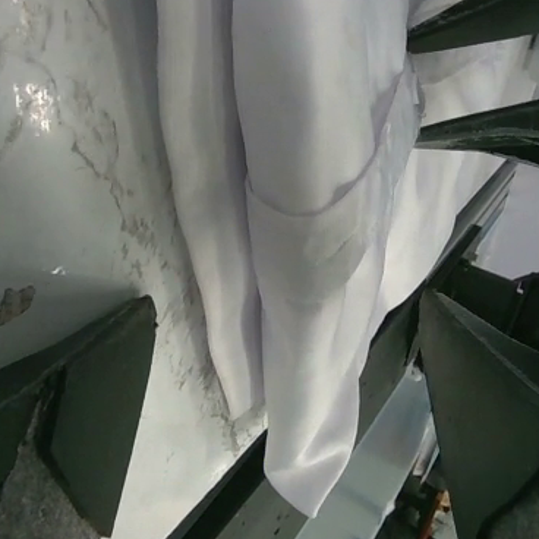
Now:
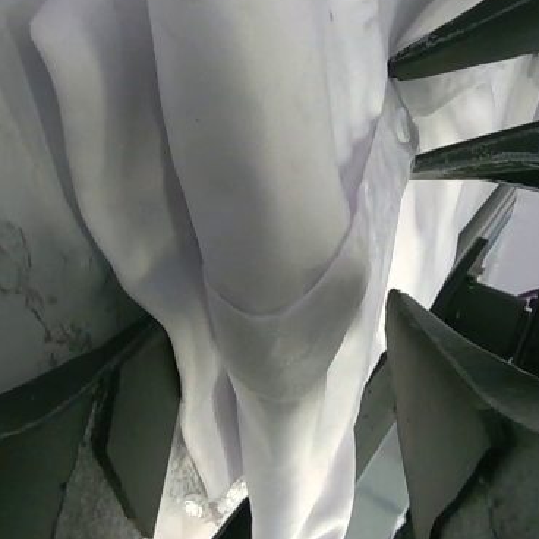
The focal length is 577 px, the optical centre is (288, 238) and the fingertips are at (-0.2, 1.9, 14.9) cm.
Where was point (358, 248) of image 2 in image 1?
[379, 177]
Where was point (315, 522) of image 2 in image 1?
[322, 442]
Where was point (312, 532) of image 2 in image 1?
[319, 451]
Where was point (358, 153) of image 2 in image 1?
[381, 101]
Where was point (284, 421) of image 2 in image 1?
[308, 322]
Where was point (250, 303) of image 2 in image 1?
[288, 204]
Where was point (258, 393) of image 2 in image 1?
[286, 294]
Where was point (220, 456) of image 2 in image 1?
[244, 374]
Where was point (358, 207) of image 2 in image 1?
[381, 141]
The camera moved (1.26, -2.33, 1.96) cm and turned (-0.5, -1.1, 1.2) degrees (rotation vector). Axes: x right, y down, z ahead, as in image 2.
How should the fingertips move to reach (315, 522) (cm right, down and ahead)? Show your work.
Same point in image 1: (322, 442)
Lens distortion: small
Without the rotation = (322, 442) rotated by (0.5, 1.1, -1.2) degrees = (337, 436)
Parallax in y = 436 - 522 = -86 px
Pixels from centre = 436 - 238 = 198 px
Depth = (focal length * move down - pixels from centre * move ahead) / parallax = (577 * (-2.33) - 198 * 1.96) / (-86) = (-1344.41 - 388.08) / (-86) = -1732.49 / (-86) = 20.1 cm
Right of the camera = (x - centre x) * depth / focal length = (315 - 288) * 20.1 / 577 = 0.9 cm
Down from the camera = (y - centre y) * depth / focal length = (522 - 238) * 20.1 / 577 = 9.9 cm
From the fingertips = (right, down, depth) - fingertips = (0.9, 9.9, 20.1) - (-0.2, 1.9, 14.9) = (1.1, 8.0, 5.2) cm
Between the fingers? no
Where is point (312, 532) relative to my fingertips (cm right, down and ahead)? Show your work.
Same point in image 1: (319, 451)
Lens distortion: small
Without the rotation = (319, 451) rotated by (0.5, 1.1, -1.2) degrees = (334, 445)
Parallax in y = 445 - 532 = -87 px
Pixels from centre = 445 - 238 = 207 px
Depth = (focal length * move down - pixels from centre * move ahead) / parallax = (577 * (-2.33) - 207 * 1.96) / (-87) = (-1344.41 - 405.72) / (-87) = -1750.13 / (-87) = 20.1 cm
Right of the camera: about 0.9 cm
Down from the camera: about 10.4 cm
From the fingertips = (right, down, depth) - fingertips = (0.9, 10.4, 20.1) - (-0.2, 1.9, 14.9) = (1.1, 8.5, 5.2) cm
Between the fingers? no
